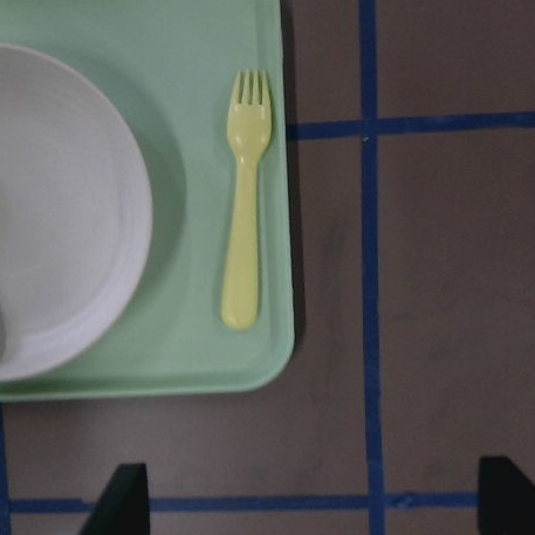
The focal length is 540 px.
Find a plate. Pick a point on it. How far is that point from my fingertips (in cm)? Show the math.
Where the fingertips would meet: at (309, 473), depth: about 16.0 cm
Plate: at (56, 206), depth: about 33.6 cm
Ahead = object depth - fingertip depth = 33.6 - 16.0 = 17.6 cm
Right of the fingertips: about -14.3 cm
Down from the fingertips: about -10.2 cm
Straight-line distance = sqrt(ahead^2 + right^2 + down^2) = sqrt(17.6^2 + (-14.3)^2 + (-10.2)^2) = 24.9 cm
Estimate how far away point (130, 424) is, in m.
0.347
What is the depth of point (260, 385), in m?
0.331
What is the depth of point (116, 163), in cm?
33.1
